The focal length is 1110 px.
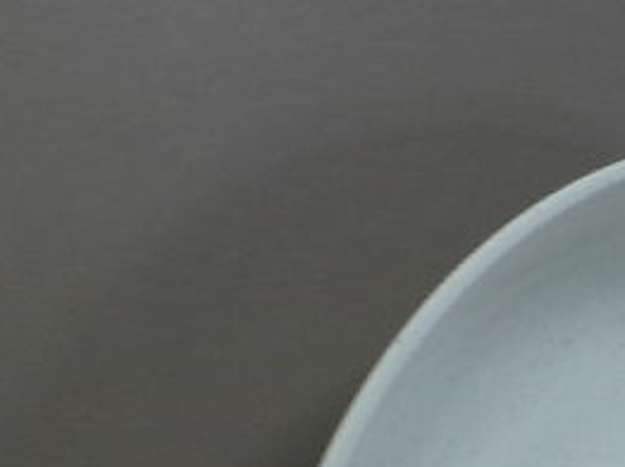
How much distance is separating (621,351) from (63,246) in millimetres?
117

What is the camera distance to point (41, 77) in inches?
9.30

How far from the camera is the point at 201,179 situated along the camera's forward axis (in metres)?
0.241

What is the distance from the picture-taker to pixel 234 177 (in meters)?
0.243

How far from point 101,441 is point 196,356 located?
0.089 ft

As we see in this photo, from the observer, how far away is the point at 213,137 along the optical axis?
24.3cm

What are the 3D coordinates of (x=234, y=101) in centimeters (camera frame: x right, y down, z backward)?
(-1.7, -2.9, -24.5)

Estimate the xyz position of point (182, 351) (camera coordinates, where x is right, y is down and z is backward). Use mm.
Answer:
(-28, 25, -236)

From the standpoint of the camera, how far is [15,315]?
0.228 meters

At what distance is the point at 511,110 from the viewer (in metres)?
0.262

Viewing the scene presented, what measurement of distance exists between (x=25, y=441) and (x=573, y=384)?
0.112m

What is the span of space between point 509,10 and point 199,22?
7.3 centimetres

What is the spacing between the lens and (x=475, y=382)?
0.216m

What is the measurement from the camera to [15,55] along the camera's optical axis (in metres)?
0.236

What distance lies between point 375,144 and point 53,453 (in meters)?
0.098

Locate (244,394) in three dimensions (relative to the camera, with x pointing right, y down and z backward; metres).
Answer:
(-0.015, 0.035, -0.240)

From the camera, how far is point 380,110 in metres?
0.254
